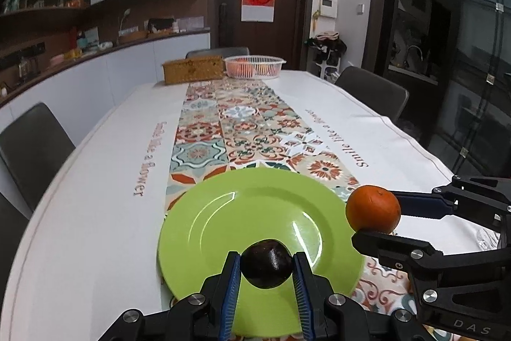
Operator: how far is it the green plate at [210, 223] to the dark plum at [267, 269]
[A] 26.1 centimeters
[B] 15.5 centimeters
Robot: B
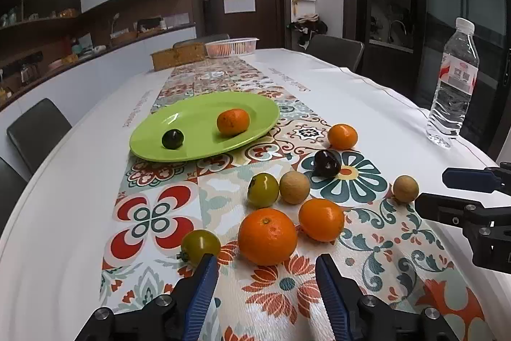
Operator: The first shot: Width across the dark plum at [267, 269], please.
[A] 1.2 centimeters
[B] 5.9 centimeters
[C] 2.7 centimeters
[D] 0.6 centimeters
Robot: C
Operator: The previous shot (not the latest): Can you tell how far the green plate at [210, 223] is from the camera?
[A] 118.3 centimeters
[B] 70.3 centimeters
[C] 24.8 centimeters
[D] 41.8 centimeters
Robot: C
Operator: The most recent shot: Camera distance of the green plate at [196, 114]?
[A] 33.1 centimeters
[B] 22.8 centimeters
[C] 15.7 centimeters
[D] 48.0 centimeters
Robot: A
